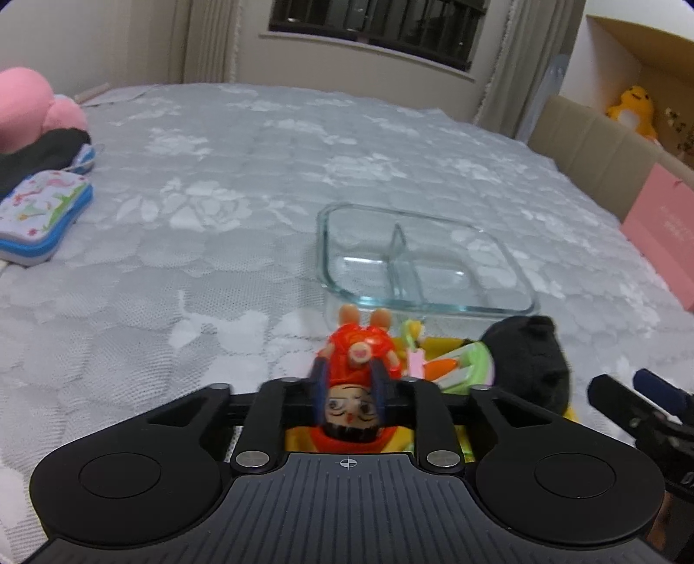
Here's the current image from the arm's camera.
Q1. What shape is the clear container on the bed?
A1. It is a rectangle with rounded corners.

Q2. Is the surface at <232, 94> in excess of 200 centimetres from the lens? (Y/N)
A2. N

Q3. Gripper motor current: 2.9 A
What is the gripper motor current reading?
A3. 2.9 A

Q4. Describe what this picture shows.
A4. A black gripper is in front of a pile of colorful toy-like items and a clear divided container on a bed with a pale, flower-patterned cover.

